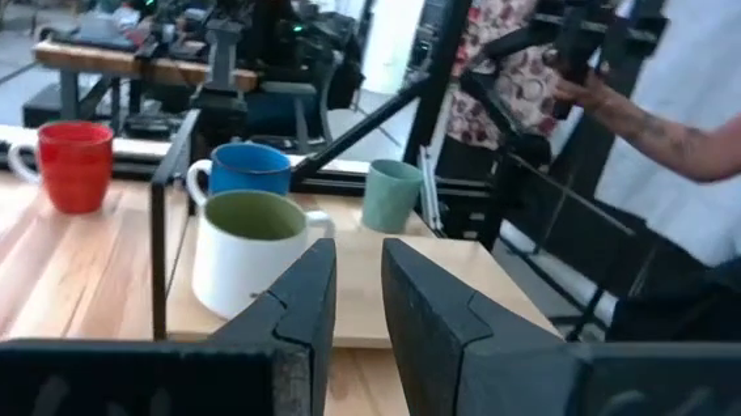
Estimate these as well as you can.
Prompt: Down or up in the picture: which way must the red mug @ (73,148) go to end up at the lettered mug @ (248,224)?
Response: down

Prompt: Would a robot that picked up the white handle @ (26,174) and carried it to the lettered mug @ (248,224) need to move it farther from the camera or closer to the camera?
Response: closer

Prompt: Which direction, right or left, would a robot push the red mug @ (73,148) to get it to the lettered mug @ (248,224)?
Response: right

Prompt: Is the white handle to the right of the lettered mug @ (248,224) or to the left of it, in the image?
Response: left

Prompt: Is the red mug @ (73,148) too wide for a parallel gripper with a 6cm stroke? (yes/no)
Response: yes

